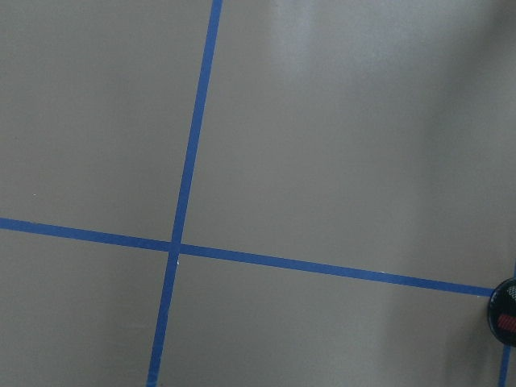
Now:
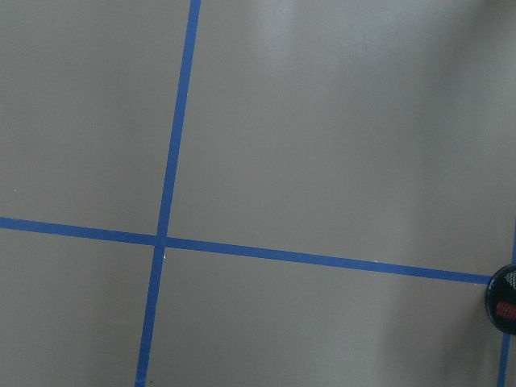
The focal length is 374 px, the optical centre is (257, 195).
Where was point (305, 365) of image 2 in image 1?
[311, 372]
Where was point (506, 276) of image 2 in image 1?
[508, 290]
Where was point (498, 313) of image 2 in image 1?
[500, 325]
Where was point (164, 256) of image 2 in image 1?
[177, 262]
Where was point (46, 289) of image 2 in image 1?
[62, 292]
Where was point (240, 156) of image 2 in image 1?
[254, 166]
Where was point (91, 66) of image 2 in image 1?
[112, 75]
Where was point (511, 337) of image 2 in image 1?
[511, 349]
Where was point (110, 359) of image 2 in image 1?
[122, 362]
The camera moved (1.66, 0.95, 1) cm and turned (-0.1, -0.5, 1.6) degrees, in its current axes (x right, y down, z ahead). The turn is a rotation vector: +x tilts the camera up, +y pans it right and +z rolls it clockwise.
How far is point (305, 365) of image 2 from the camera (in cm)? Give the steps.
Same point in image 1: (311, 372)
Lens distortion: small
Corrected for the turn = (311, 372) rotated by (0.1, 0.5, -1.6) degrees = (319, 370)
Parallax in x = 319 - 305 = 14 px
Pixels from centre = 319 - 257 = 62 px
Depth = (focal length * move right - pixels from centre * move ahead) / parallax = (374 * 1.66 - 62 * 1) / 14 = (620.84 - 62) / 14 = 558.84 / 14 = 39.9 cm
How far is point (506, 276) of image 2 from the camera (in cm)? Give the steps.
Same point in image 1: (508, 290)
Lens distortion: small
Corrected for the turn = (508, 290) rotated by (0.1, 0.5, -1.6) degrees = (515, 283)
Parallax in x = 515 - 506 = 9 px, too small to triangulate
Depth ~ 41.6 cm
